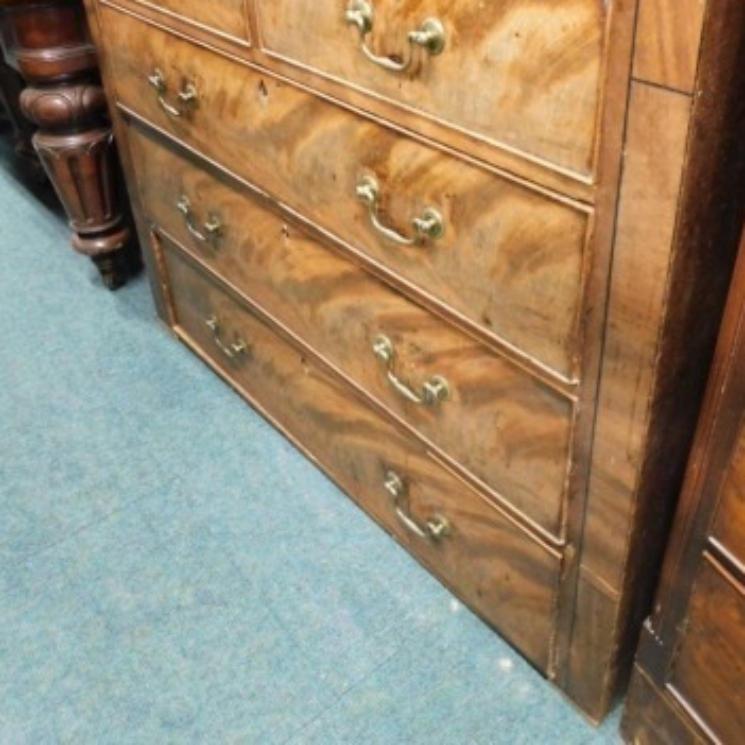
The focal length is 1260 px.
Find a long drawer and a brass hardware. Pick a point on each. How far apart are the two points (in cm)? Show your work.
Long drawer: pixel (372, 189), depth: about 156.3 cm
Brass hardware: pixel (414, 37), depth: about 138.0 cm
Difference in the image plane: about 16.8 cm
Depth difference = 156.3 - 138.0 = 18.3 cm
Straight-line distance = sqrt(difference in the image plane^2 + depth difference^2) = sqrt(16.8^2 + 18.3^2) = 24.8 cm
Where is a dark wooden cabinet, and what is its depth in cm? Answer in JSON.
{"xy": [455, 130], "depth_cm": 140.7}
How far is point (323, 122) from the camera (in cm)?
162.0
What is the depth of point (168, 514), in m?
2.060
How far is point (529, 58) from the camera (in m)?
1.291
